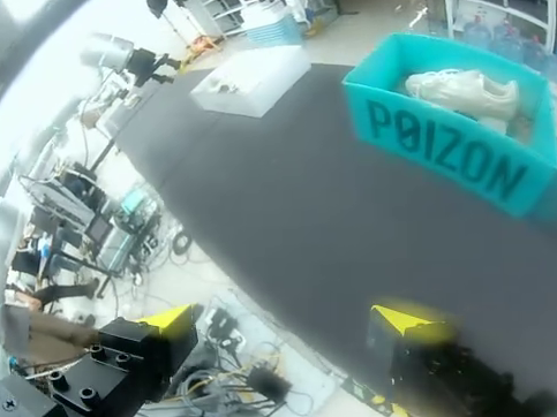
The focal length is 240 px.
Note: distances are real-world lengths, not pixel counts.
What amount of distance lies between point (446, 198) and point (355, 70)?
0.987 feet

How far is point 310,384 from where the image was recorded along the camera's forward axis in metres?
0.84

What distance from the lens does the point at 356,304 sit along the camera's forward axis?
14.25 inches

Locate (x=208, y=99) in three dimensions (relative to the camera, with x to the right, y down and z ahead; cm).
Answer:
(-26.2, -40.7, 81.6)

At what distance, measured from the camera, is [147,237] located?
1.90m

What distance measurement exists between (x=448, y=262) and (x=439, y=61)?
47.9 cm

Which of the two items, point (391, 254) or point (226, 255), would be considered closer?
point (391, 254)

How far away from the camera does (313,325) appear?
37.5 centimetres

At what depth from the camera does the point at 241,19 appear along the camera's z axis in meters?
3.96

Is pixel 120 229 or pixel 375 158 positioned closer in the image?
pixel 375 158

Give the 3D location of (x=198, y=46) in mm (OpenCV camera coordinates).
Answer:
(-1633, -3326, 3985)

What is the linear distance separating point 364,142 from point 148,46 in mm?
4786

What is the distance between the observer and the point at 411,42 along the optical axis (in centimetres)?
43.3

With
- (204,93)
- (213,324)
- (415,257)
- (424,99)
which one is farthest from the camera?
(213,324)

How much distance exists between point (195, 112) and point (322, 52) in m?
2.05

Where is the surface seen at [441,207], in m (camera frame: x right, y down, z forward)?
(0.293, -0.005, 0.370)

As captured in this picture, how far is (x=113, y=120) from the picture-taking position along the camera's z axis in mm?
1939

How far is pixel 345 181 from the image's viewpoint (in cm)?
48.3

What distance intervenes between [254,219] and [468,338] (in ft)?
1.58

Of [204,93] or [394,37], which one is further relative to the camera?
[204,93]

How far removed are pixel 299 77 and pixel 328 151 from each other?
38.0 cm

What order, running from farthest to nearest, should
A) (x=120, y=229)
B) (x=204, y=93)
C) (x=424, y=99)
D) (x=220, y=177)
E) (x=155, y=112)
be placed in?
(x=120, y=229) > (x=155, y=112) > (x=204, y=93) > (x=220, y=177) > (x=424, y=99)

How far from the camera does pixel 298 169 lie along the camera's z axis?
550 mm
